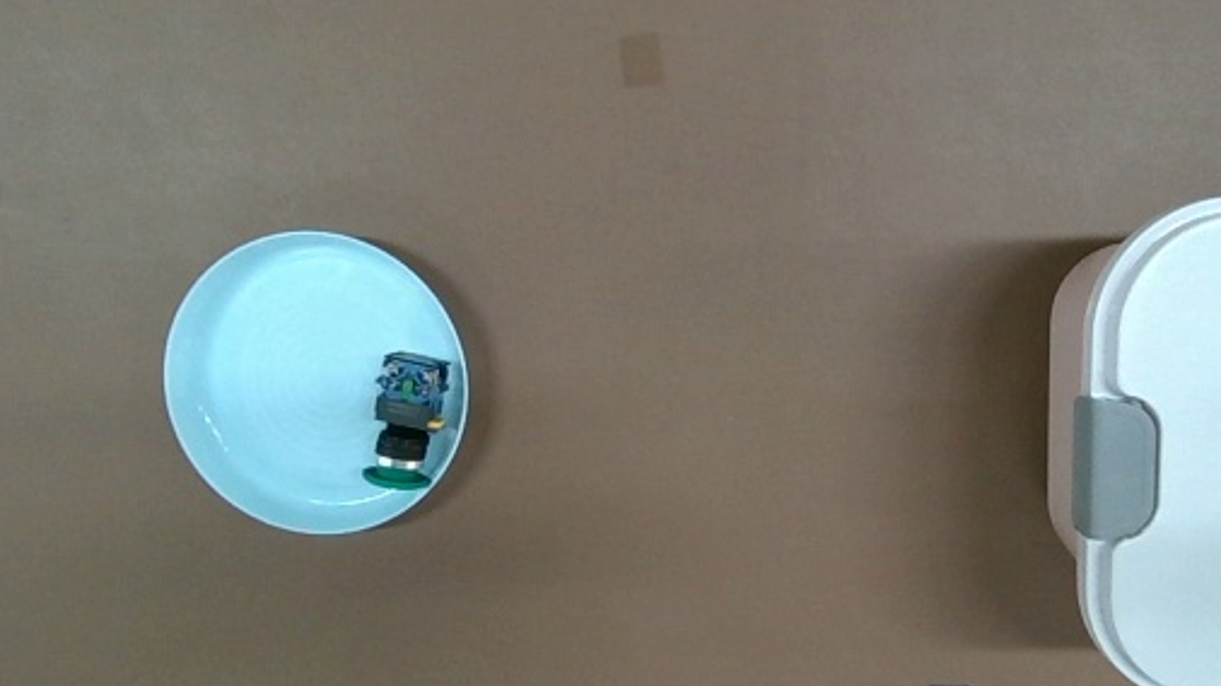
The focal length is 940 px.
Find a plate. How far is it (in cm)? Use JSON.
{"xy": [285, 329], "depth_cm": 57.4}
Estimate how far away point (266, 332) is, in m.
0.57
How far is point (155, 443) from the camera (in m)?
0.59
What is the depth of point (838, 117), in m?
0.55
